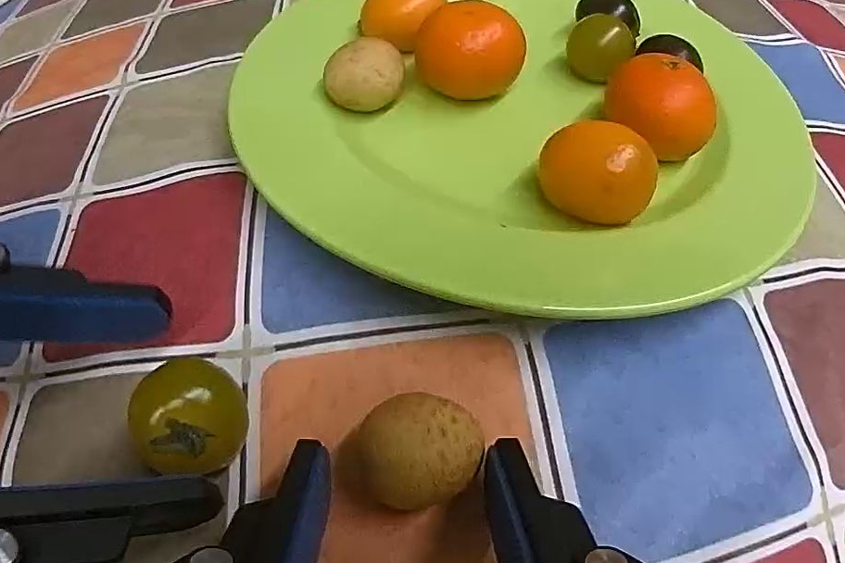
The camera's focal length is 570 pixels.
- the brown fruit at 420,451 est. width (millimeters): 29
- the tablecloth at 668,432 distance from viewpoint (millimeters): 134
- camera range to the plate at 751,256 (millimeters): 140
